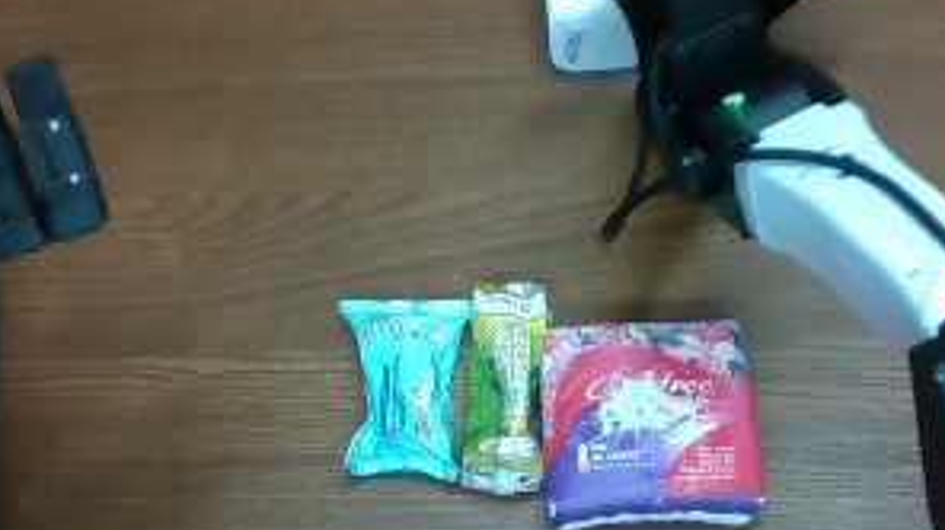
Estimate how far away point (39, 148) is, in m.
0.555
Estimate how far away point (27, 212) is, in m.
0.542
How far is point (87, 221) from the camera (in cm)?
56.5
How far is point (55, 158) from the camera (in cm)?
55.7
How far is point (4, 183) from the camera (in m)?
0.538
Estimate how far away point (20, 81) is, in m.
0.554
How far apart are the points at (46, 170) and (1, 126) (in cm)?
3.0
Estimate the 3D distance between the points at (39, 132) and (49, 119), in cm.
0.6
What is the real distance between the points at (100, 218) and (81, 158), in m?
0.024
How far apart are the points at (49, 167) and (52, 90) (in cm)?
2.9
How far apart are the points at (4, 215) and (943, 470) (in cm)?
37.2
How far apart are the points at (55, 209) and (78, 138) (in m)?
0.029
